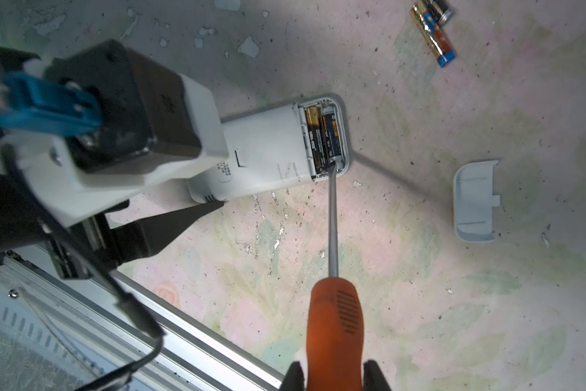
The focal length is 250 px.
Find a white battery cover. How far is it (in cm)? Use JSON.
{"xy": [474, 202], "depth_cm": 19.3}
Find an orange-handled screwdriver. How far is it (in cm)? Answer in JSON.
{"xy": [334, 318], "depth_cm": 8.6}
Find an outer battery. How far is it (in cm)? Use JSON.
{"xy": [332, 138], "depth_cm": 19.2}
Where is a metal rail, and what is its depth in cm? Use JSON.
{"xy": [199, 336], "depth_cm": 25.1}
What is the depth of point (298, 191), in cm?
21.1
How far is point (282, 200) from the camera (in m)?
0.214
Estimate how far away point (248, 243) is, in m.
0.225
